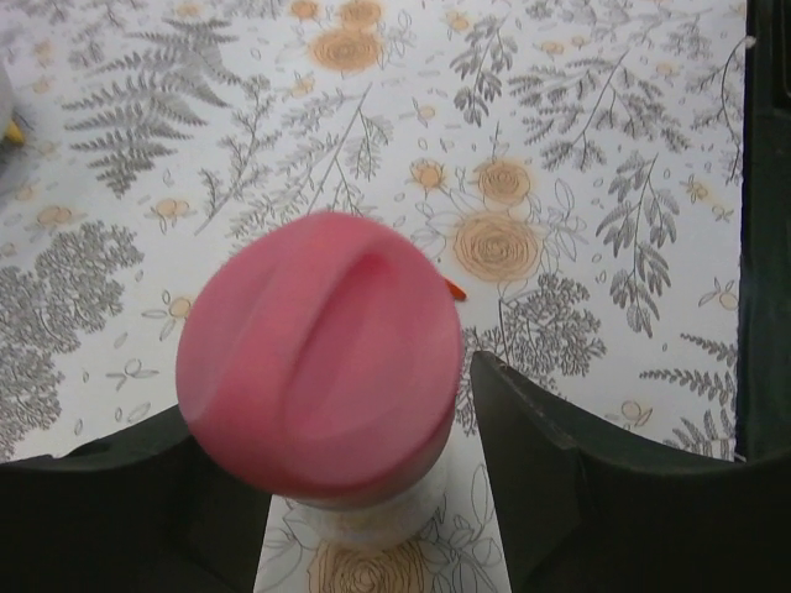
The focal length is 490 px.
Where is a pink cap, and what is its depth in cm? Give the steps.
Location: (319, 361)
Edge pixels: (296, 497), (344, 215)
Apparent span = √((344 - 296)² + (497 - 215)²) = 286 px
Actual span ≈ 3.9 cm
Depth = focal length × actual span / apparent span = 490 × 3.9 / 286 = 6.7 cm
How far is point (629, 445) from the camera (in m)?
0.077
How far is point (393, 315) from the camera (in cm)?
6.8
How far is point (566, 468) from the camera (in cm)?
7.3
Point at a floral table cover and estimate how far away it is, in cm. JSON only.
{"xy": [550, 142], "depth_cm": 26.1}
